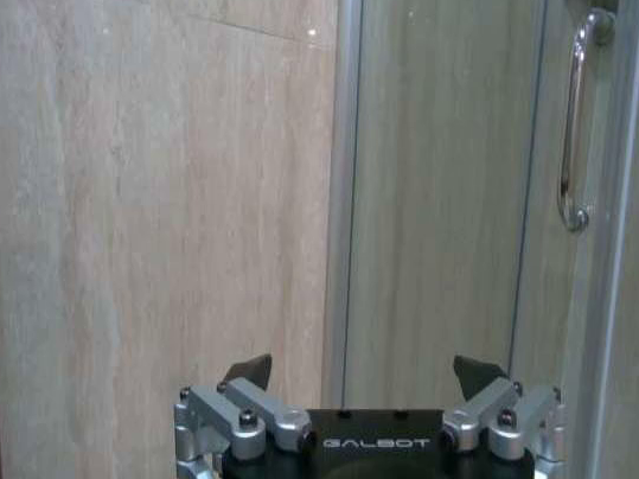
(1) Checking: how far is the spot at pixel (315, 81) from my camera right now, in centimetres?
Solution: Roughly 69.5 cm
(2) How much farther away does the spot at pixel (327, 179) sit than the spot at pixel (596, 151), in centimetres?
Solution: Roughly 37.4 cm
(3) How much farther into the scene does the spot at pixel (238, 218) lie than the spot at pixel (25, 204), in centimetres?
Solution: Roughly 12.2 cm
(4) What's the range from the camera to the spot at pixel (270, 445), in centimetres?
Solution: Roughly 13.1 cm
